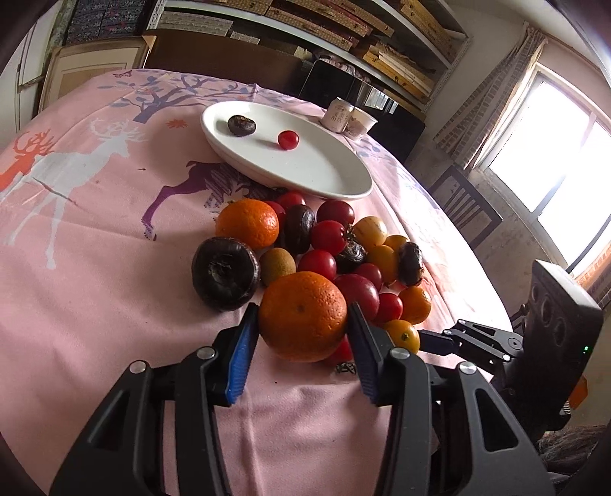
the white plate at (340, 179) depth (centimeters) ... 34
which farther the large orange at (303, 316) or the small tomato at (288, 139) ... small tomato
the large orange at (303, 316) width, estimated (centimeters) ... 4
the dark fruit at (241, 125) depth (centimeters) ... 28
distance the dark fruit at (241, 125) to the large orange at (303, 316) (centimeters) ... 28
